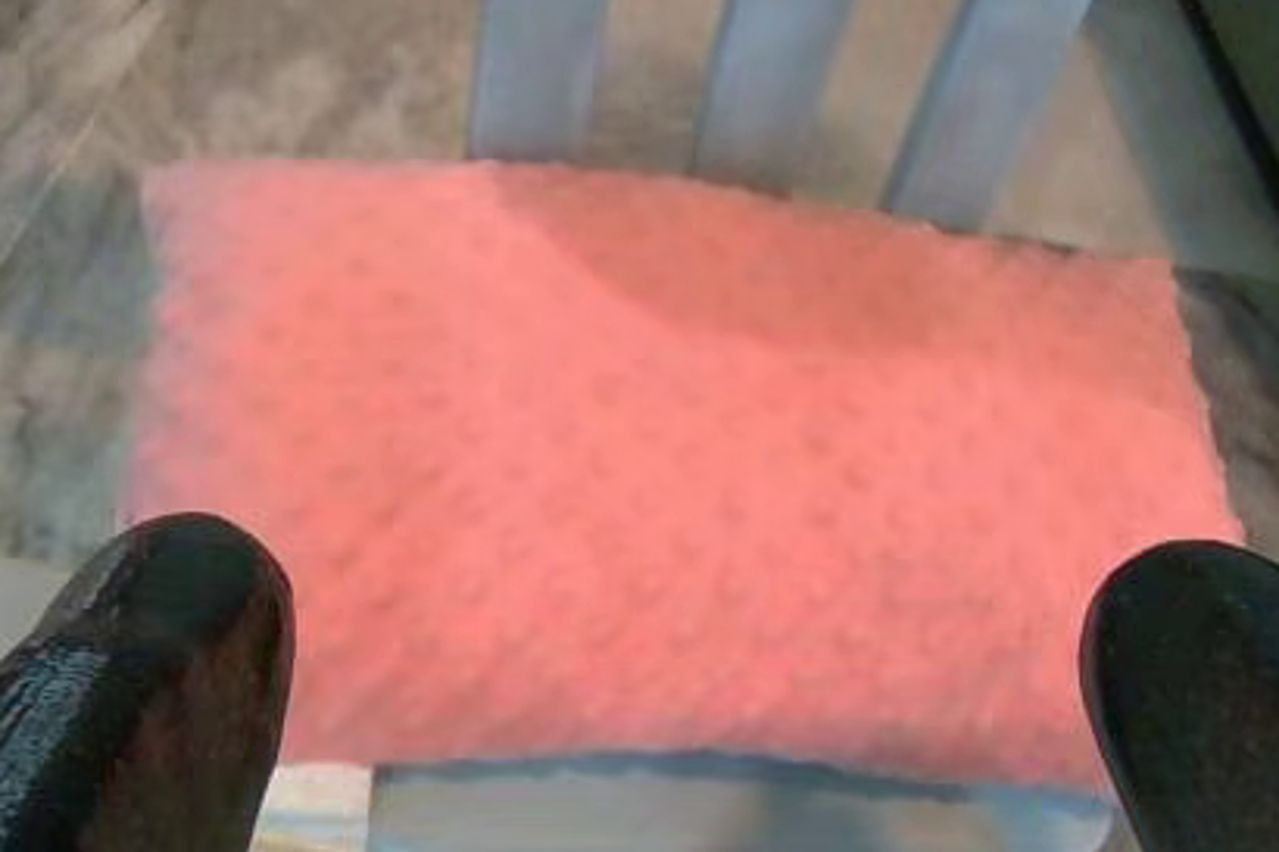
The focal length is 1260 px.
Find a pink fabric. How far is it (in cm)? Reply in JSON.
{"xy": [609, 460], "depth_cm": 40.7}
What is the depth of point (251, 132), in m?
0.893
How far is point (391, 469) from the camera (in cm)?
39.8
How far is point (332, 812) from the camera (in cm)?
40.6
